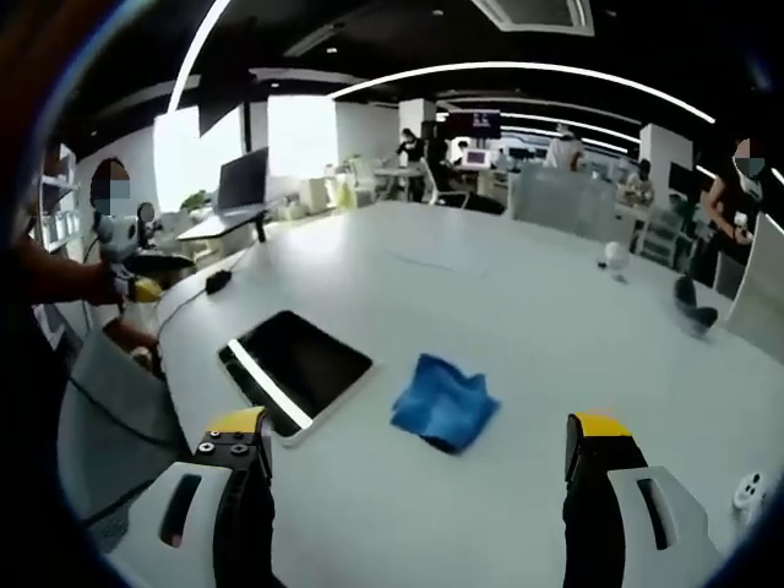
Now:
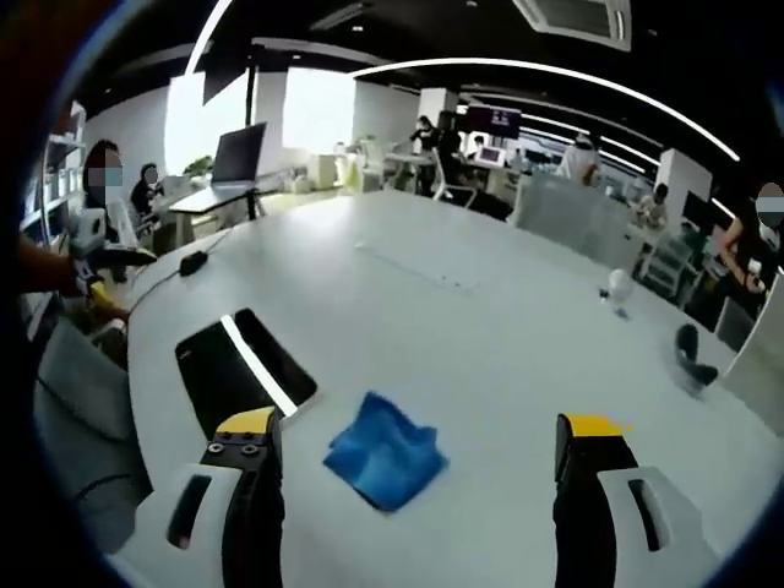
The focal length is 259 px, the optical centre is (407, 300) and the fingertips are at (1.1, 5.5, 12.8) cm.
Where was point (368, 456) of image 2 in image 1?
[430, 408]
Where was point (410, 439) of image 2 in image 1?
[465, 385]
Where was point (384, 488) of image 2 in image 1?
[451, 430]
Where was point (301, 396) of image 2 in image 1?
[356, 372]
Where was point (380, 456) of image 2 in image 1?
[441, 405]
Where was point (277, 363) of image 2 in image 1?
[327, 349]
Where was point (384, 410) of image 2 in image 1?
[438, 367]
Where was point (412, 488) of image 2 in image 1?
[475, 426]
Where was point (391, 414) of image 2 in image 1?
[445, 369]
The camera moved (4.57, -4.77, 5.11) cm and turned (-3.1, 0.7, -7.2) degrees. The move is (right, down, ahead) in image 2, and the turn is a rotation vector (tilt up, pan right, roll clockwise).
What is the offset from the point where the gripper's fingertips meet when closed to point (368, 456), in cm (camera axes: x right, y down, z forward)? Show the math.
Match in image 1: (430, 408)
Lens distortion: too large to triangulate
Depth by eye ~ 21.7 cm
Right of the camera ~ -3.9 cm
Down from the camera ~ 15.1 cm
Offset = (right, down, depth) - fingertips = (-3.9, 15.1, 21.7) - (1.1, 5.5, 12.8) = (-5.0, 9.6, 8.9) cm
Between the fingers? no
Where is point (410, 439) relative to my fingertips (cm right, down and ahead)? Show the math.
Match in image 1: (465, 385)
Lens distortion: too large to triangulate
Depth by eye ~ 22.7 cm
Right of the camera ~ 0.3 cm
Down from the camera ~ 13.5 cm
Offset = (right, down, depth) - fingertips = (0.3, 13.5, 22.7) - (1.1, 5.5, 12.8) = (-0.8, 8.0, 9.9) cm
Between the fingers? no
